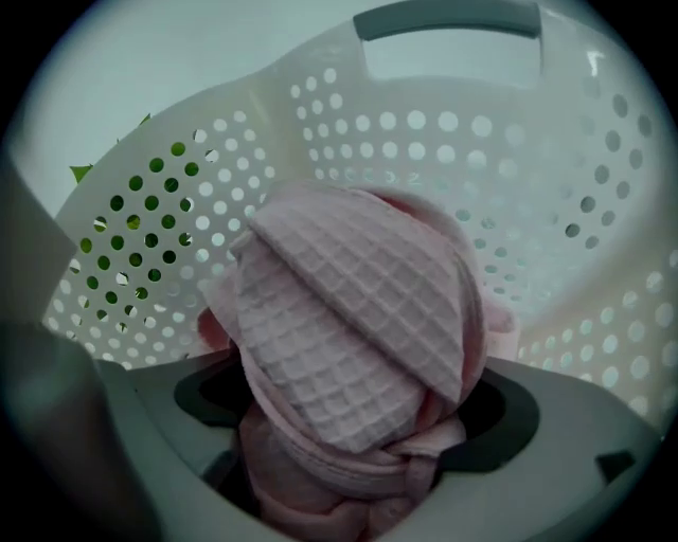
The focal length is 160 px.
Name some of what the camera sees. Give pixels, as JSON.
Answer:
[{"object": "basket wall", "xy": [424, 123]}, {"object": "grey handle", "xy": [446, 17]}, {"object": "rolled pink cloth", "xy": [355, 308]}]

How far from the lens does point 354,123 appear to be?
11.62 inches
